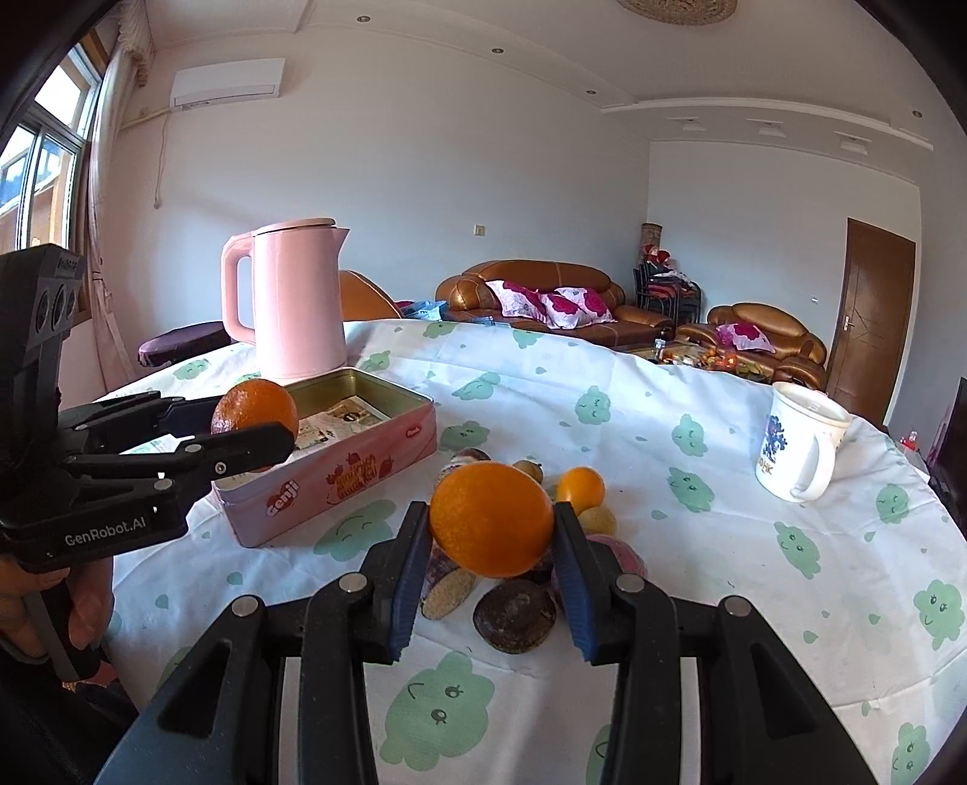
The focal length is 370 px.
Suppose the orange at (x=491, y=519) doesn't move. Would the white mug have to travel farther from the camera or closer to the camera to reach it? closer
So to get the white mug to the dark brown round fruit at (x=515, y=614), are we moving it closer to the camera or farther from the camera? closer
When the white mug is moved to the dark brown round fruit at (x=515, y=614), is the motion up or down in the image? down
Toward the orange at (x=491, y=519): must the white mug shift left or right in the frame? left
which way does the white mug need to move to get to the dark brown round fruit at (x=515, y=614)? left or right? left
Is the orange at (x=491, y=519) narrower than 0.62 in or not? no
